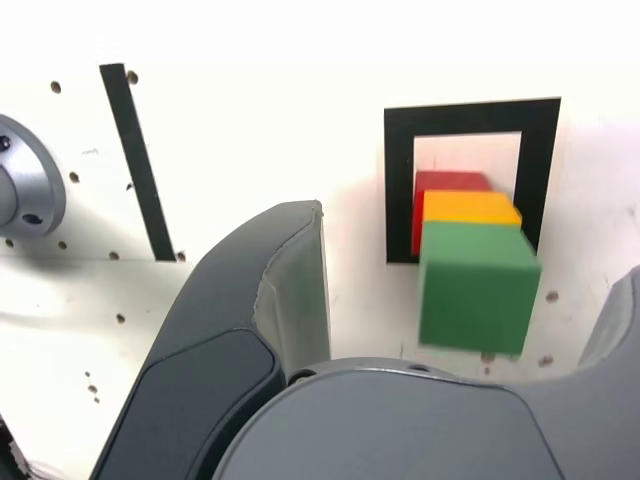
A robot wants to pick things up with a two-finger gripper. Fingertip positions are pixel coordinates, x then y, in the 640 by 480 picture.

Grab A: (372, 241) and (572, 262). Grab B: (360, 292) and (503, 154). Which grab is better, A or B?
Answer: A

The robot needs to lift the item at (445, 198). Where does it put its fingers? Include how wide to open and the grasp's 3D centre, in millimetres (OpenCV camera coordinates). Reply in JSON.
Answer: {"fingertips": [[394, 260], [543, 282]], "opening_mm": 66, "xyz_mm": [69, 14, 178]}

